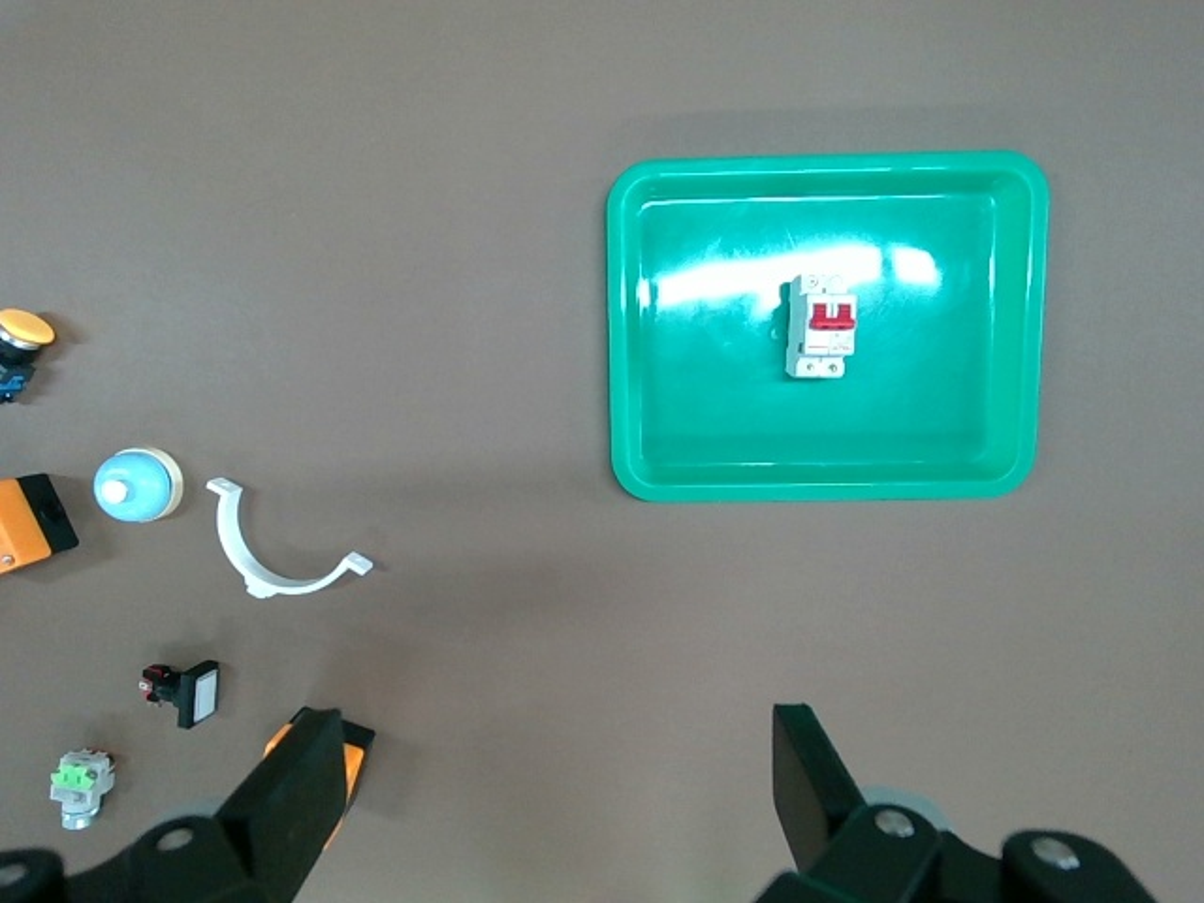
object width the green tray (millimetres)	330
